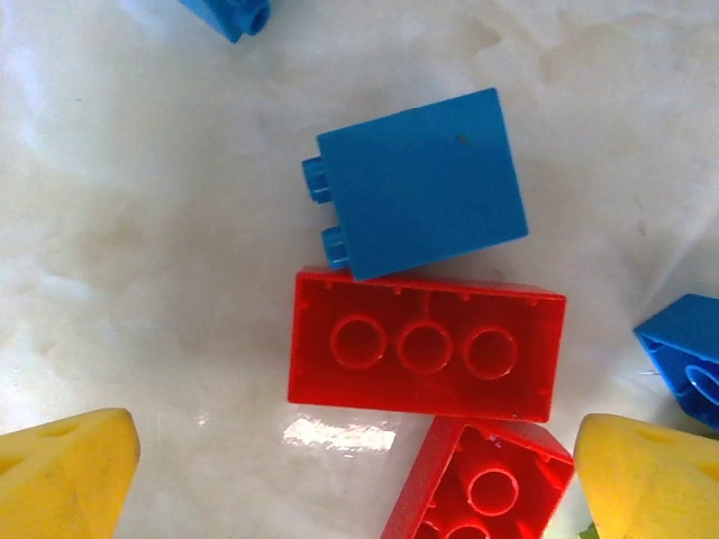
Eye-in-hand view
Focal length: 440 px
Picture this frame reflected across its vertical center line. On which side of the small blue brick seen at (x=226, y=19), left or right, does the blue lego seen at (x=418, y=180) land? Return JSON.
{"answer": "left"}
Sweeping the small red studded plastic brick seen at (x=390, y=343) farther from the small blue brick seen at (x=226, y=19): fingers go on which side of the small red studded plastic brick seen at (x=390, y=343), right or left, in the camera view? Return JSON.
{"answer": "left"}
